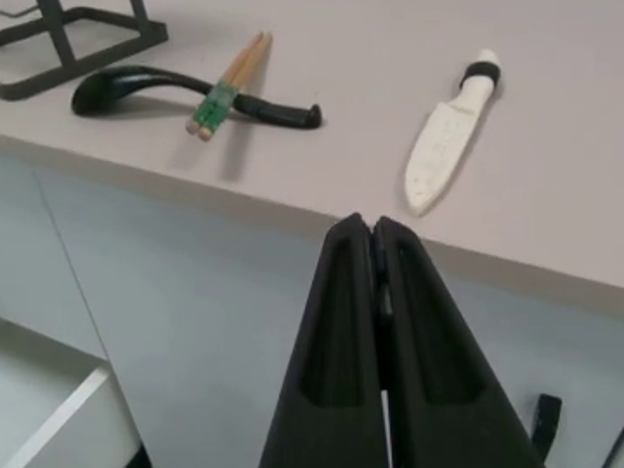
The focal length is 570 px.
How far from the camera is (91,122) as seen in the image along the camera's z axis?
0.37 m

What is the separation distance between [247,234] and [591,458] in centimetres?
24.5

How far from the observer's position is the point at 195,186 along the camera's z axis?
0.31m

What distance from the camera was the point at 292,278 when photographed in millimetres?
337

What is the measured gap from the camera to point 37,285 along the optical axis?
48.9 cm

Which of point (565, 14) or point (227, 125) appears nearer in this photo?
point (227, 125)

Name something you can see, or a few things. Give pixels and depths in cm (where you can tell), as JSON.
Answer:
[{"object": "white knife", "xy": [449, 134], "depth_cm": 32.7}, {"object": "dark wire utensil rack", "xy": [40, 16]}, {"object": "black spoon", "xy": [99, 94], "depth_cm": 36.4}]

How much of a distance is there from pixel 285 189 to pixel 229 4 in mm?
353

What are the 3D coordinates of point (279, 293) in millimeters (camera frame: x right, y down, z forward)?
(-20, 38, 351)

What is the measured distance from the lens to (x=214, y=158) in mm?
329

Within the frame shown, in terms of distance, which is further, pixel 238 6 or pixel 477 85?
pixel 238 6

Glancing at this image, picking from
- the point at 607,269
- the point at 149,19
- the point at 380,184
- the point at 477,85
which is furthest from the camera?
the point at 149,19

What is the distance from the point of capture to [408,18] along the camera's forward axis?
53.0cm

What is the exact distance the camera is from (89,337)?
1.662ft

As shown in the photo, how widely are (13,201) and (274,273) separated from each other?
0.737 feet

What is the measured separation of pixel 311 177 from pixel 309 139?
0.04 m

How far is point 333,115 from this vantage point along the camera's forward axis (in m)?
0.37

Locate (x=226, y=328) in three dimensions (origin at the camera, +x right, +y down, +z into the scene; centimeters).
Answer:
(-6.0, 6.7, 40.0)
